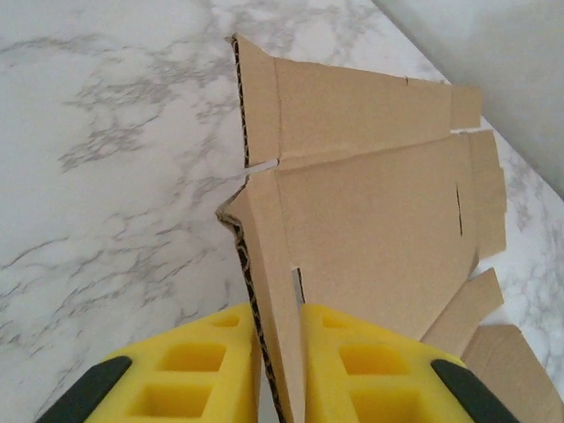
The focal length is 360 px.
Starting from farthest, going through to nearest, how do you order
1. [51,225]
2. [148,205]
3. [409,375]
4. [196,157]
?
[196,157]
[148,205]
[51,225]
[409,375]

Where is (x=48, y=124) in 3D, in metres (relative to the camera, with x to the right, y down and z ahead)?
(-0.165, -0.061, 0.249)

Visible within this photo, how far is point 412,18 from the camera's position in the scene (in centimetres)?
62.4

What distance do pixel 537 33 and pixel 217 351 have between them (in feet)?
2.310

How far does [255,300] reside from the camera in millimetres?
83

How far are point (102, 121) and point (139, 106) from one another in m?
0.034

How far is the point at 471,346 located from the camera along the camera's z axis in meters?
0.355

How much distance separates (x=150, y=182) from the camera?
0.883 ft

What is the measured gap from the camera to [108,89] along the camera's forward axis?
0.929 feet

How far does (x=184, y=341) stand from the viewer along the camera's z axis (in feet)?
0.230

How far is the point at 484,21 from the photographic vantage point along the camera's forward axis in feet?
1.896

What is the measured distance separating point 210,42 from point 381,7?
15.94 inches

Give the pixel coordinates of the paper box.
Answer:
(371, 204)

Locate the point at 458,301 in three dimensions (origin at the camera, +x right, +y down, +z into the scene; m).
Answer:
(0.175, 0.090, 0.355)

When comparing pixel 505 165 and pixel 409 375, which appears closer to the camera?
pixel 409 375

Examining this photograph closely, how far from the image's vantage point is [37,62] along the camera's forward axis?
0.864ft

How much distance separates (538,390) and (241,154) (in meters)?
0.396

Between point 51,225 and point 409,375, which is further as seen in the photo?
point 51,225
